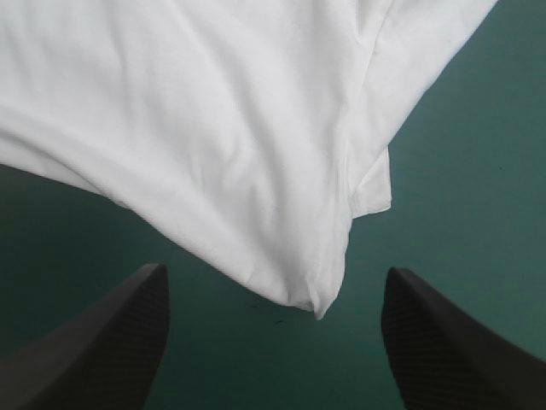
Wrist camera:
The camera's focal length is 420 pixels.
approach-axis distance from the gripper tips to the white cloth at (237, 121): 16 centimeters.
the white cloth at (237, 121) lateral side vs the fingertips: Left.
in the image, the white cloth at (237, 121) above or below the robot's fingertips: Above.
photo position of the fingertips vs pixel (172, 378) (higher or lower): Higher.
